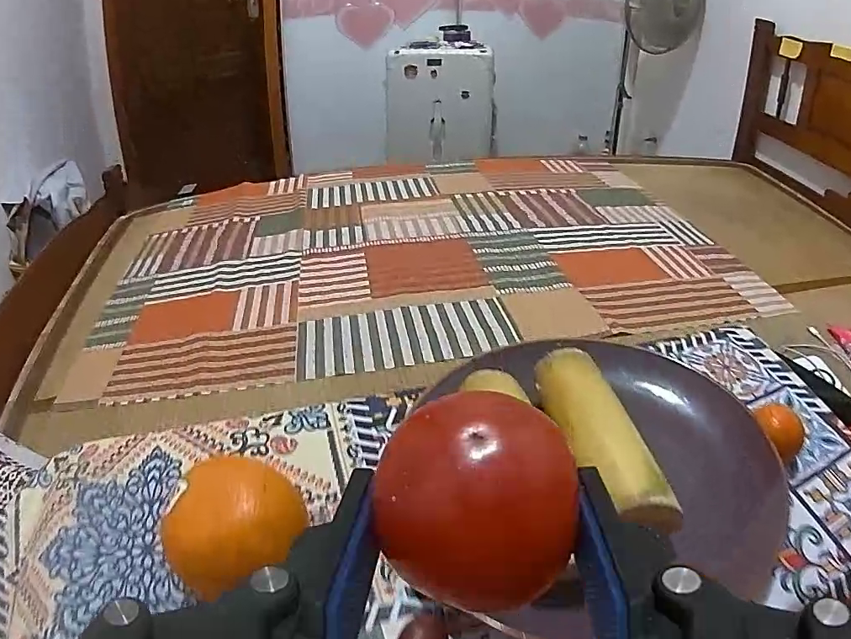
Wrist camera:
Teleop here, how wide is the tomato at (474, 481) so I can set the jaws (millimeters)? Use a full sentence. Side to side, the width of the tomato at (474, 481) is about 42 mm.
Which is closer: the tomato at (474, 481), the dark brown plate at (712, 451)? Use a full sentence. The nearer to the camera, of the tomato at (474, 481) and the dark brown plate at (712, 451), is the tomato.
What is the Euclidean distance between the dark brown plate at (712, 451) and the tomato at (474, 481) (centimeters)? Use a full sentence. distance from the dark brown plate at (712, 451) to the tomato at (474, 481) is roughly 20.7 cm
